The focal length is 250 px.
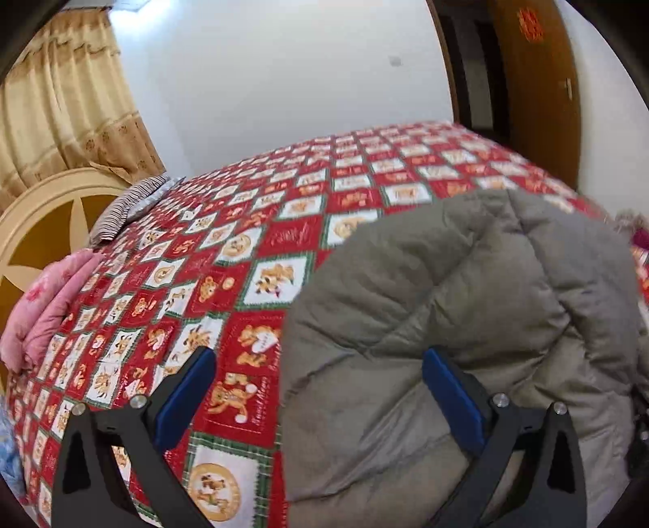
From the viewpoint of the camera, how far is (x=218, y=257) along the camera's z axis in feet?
1.23

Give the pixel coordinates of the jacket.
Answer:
(466,325)

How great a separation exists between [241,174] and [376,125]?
4.535 feet

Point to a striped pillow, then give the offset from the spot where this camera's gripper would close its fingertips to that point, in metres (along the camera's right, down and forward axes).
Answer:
(129,206), offset (-0.937, -0.395, 0.815)

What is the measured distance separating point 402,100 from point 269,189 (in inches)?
66.57

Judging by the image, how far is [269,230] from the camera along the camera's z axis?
39.2cm

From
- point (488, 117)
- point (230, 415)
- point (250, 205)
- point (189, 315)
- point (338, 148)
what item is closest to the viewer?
point (230, 415)

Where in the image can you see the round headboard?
(44, 227)

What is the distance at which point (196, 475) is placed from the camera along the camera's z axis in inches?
5.38

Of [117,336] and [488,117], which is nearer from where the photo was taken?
[117,336]

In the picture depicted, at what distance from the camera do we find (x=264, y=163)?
896mm

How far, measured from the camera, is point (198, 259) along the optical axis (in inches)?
16.28

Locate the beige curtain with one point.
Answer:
[61,114]

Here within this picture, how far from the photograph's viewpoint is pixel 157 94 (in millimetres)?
1394

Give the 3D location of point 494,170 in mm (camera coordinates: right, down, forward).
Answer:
(371, -226, 391)

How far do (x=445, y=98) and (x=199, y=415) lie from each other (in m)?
2.33

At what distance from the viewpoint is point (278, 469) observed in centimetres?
13.9

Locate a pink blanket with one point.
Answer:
(52, 300)

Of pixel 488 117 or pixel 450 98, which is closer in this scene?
pixel 450 98

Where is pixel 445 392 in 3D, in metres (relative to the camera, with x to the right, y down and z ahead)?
(0.052, 0.047, 0.085)

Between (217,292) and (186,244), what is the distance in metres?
0.24

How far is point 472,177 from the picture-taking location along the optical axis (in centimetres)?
38.7
